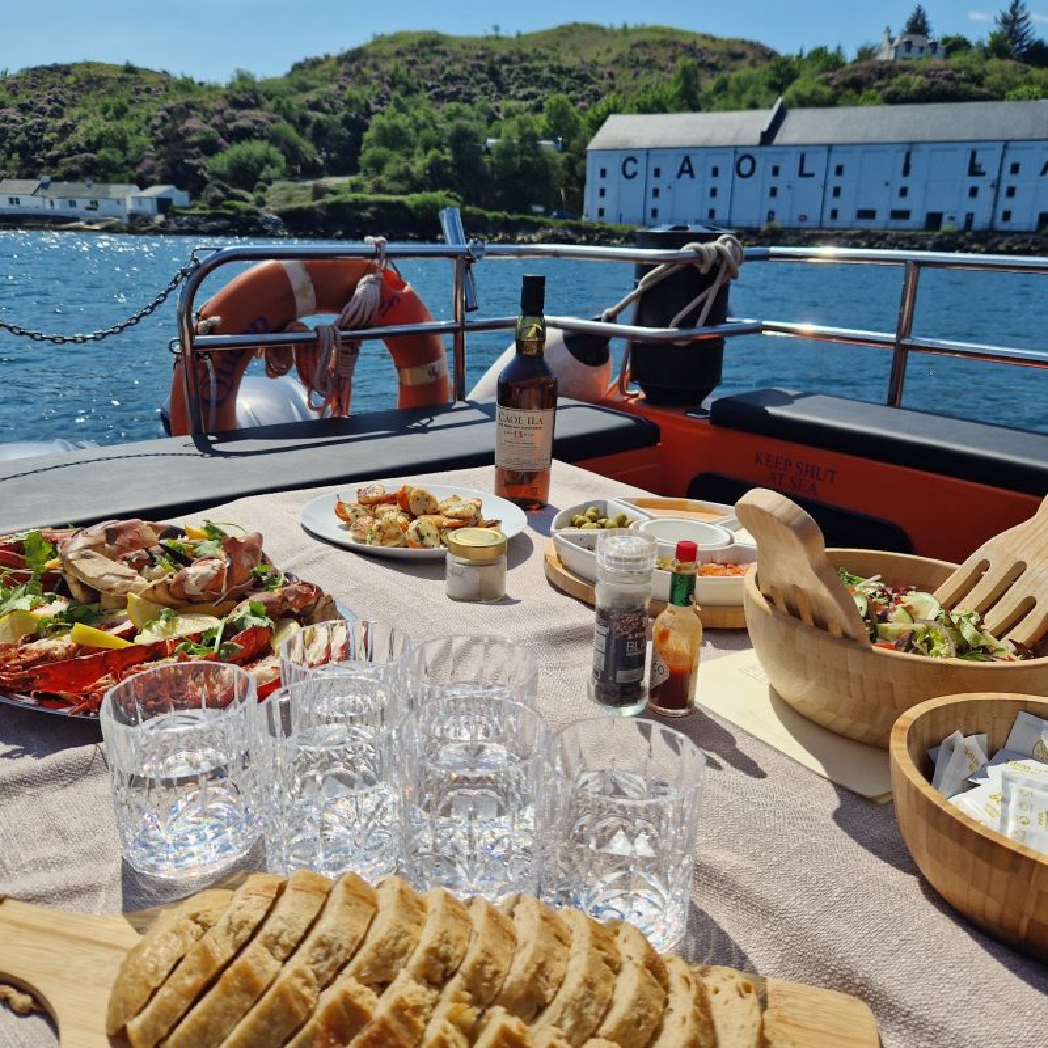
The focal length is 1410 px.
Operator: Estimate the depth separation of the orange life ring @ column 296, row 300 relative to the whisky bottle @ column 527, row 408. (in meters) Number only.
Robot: 1.28
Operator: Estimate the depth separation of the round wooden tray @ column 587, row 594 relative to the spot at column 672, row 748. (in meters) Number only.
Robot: 0.45
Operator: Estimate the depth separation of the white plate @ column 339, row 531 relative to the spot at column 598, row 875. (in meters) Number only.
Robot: 0.65
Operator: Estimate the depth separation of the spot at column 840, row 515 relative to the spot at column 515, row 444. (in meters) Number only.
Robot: 0.52
